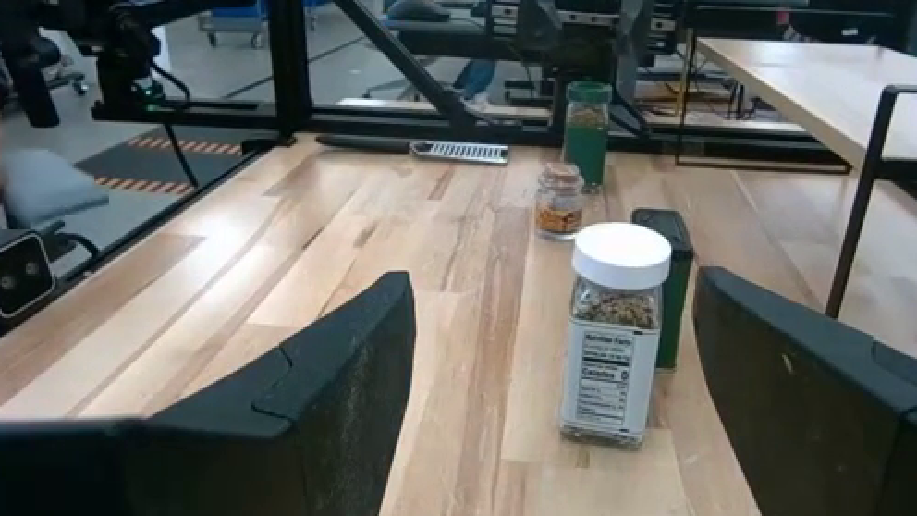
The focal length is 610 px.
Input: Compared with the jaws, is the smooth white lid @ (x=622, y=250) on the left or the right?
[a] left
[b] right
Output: b
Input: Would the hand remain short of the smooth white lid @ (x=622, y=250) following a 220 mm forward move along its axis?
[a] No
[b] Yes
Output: a
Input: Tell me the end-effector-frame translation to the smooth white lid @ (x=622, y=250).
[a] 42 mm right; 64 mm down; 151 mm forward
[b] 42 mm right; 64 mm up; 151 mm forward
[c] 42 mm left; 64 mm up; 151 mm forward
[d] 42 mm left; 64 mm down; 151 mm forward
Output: a
